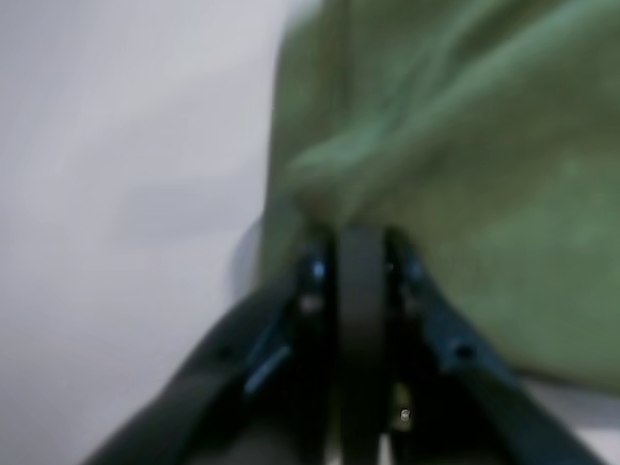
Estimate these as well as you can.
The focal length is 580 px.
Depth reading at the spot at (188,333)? about 0.130 metres
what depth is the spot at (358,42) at about 0.145 metres
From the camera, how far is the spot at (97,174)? about 0.141 metres
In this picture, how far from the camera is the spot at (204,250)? about 0.138 metres
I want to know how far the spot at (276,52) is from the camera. about 0.156 metres
